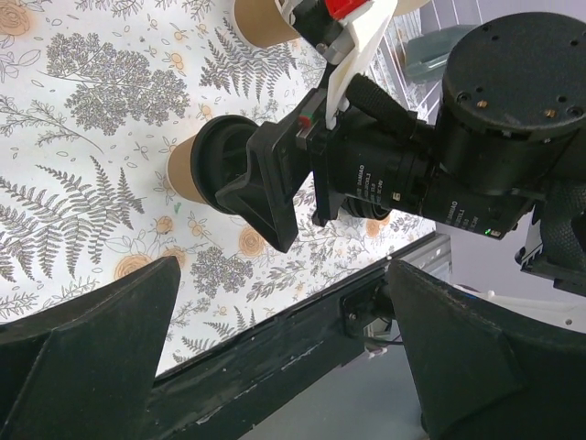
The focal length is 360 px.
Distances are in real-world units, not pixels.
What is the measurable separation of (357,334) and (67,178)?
482 millimetres

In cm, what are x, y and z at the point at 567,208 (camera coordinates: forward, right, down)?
(16.7, 13.2, -0.7)

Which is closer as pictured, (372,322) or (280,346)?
(280,346)

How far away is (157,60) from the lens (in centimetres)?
36.4

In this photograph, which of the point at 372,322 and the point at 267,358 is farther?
the point at 372,322

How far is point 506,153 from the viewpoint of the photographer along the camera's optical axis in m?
0.141

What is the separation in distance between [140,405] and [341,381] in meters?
0.541

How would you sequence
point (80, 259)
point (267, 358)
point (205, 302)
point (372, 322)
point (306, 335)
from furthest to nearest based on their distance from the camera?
1. point (372, 322)
2. point (306, 335)
3. point (267, 358)
4. point (205, 302)
5. point (80, 259)

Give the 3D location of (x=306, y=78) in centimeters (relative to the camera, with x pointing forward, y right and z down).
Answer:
(50.4, 2.9, -20.4)

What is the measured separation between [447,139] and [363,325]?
1.650 ft

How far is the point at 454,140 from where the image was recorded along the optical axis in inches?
6.08

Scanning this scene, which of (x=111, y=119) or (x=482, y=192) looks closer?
(x=482, y=192)

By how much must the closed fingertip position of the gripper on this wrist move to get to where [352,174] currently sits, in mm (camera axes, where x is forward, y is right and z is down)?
(73, 43, -48)

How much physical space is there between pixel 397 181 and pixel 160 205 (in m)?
0.255

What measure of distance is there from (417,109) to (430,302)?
0.687 metres

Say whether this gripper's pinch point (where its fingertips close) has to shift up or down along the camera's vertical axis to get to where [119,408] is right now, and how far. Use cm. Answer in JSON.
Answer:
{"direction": "down", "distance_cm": 3.3}

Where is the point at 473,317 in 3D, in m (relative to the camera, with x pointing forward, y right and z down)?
(0.084, 0.044, 0.022)

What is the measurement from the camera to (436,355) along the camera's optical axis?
0.334 ft

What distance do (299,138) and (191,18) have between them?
0.279 meters

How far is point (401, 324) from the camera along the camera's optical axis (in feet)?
0.430

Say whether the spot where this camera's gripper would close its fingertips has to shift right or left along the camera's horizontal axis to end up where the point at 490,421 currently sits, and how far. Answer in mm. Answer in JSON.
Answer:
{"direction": "right", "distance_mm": 45}

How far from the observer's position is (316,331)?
0.543 m

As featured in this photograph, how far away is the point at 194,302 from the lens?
40.4cm

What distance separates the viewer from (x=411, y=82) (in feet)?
2.266

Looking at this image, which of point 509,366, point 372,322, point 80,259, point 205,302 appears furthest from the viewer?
point 372,322

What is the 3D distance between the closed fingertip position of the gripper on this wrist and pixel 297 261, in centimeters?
36.2

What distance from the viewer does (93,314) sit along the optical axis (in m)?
0.085
